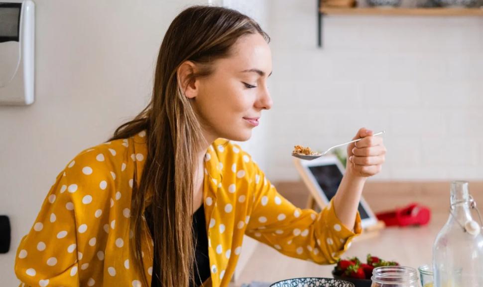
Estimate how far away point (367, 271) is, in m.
1.279
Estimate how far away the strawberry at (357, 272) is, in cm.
125.2
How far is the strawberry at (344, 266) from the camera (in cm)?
130.4
